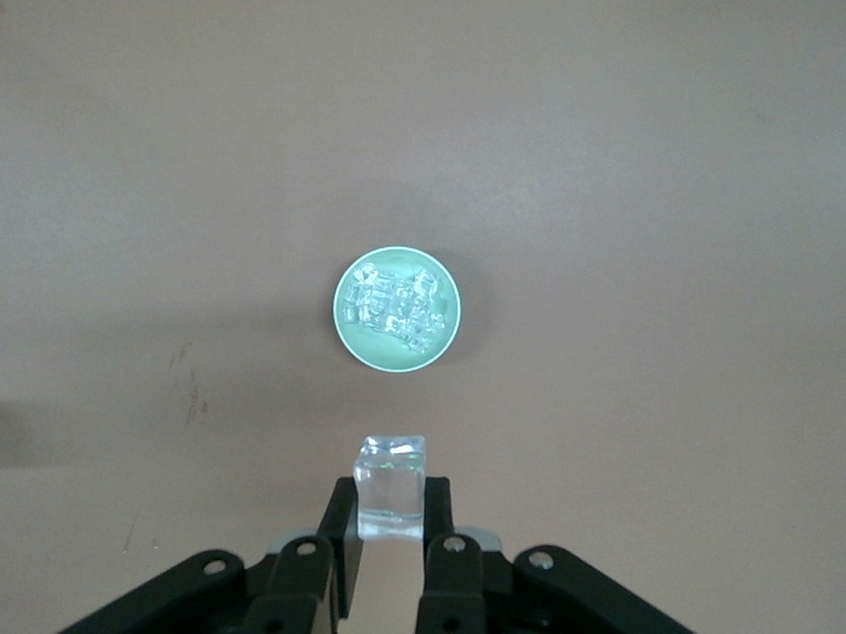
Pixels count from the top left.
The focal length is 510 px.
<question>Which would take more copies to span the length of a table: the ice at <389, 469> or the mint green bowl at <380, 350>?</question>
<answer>the ice</answer>
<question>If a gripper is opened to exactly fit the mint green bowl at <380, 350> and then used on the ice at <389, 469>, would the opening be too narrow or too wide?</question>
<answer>too wide</answer>
